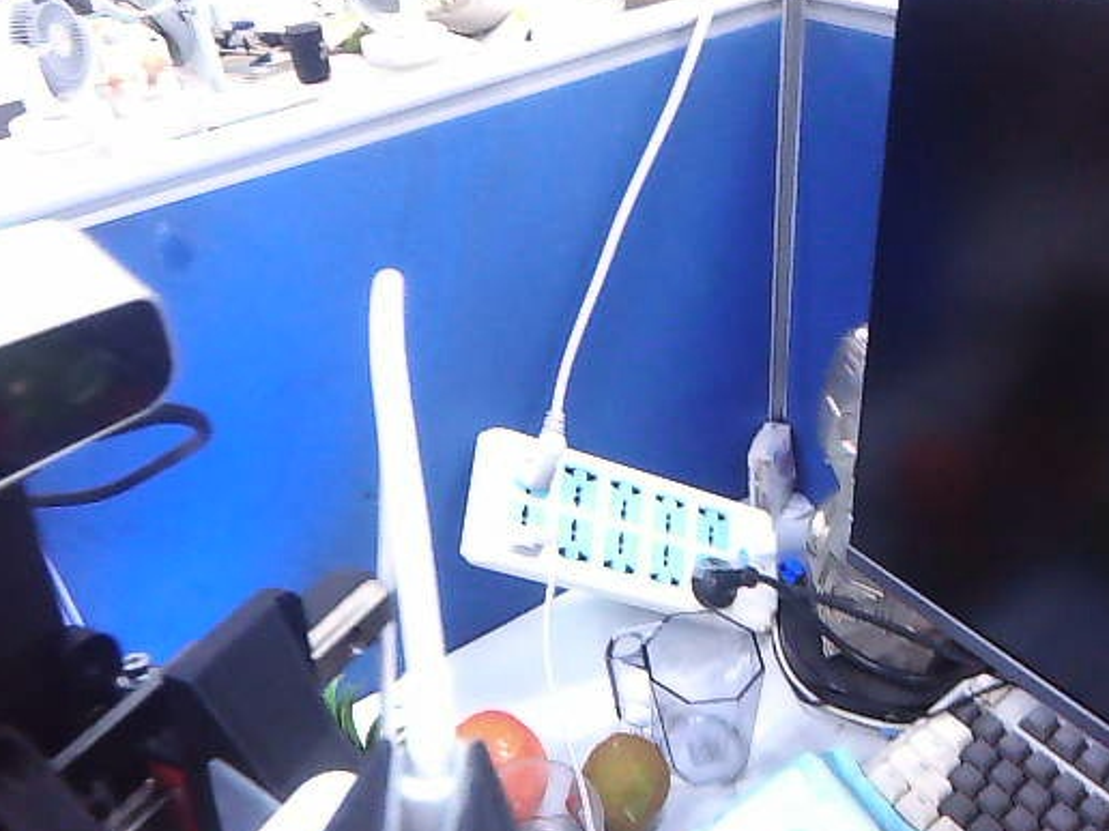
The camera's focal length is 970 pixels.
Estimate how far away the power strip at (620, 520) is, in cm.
75.2
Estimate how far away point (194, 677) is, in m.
0.153
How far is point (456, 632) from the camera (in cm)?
80.6
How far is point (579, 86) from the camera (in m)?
0.632
